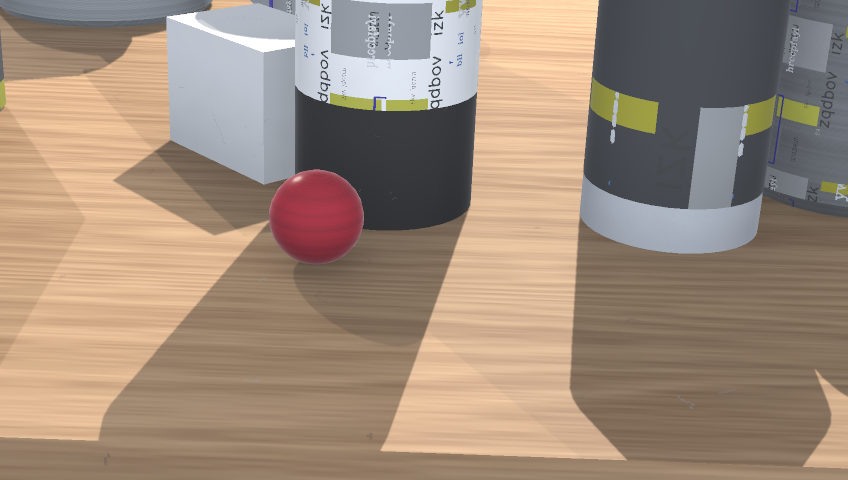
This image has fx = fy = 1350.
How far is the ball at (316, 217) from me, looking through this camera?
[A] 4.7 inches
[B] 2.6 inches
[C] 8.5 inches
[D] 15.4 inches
[D]
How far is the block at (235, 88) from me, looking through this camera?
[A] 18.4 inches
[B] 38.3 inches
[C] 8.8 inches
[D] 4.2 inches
[A]
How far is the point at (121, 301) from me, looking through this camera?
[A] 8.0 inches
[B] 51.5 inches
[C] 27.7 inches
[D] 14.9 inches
[D]
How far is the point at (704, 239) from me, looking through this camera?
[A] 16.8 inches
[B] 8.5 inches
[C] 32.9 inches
[A]
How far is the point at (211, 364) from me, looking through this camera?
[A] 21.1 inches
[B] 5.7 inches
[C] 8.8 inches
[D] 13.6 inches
[D]
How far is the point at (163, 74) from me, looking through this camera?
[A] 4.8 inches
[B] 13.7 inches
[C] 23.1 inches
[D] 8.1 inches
[C]
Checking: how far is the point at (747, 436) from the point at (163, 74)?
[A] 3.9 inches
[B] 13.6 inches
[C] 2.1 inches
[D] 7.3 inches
[B]
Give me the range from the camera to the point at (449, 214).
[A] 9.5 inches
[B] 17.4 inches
[B]
